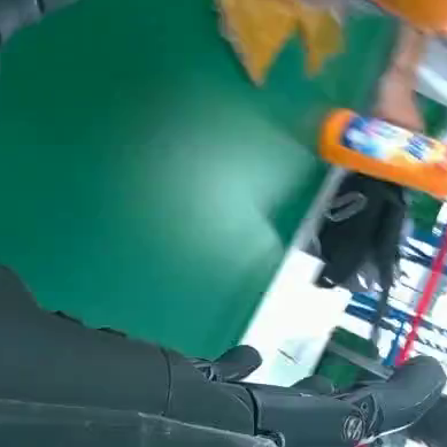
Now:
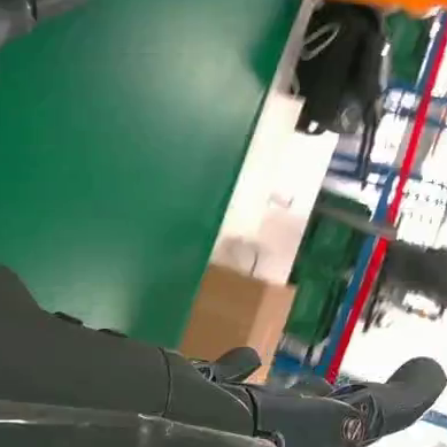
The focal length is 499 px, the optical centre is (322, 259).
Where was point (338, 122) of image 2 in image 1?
[354, 279]
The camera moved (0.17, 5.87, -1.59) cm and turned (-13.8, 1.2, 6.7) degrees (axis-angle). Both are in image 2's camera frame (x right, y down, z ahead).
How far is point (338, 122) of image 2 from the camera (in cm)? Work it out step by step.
Match in image 1: (354, 279)
Lens distortion: small
Corrected for the turn = (354, 279) rotated by (13.8, -1.2, -6.7) degrees = (339, 154)
Shift in y = 154 - 122 = 32 px
Pixels from centre = 154 - 259 = -105 px
Depth = (focal length * move down - pixels from centre * move ahead) / shift = (499 * 5.87 - (-105) * (-1.59)) / 32 = (2929.13 - 166.95) / 32 = 2762.18 / 32 = 86.3 cm
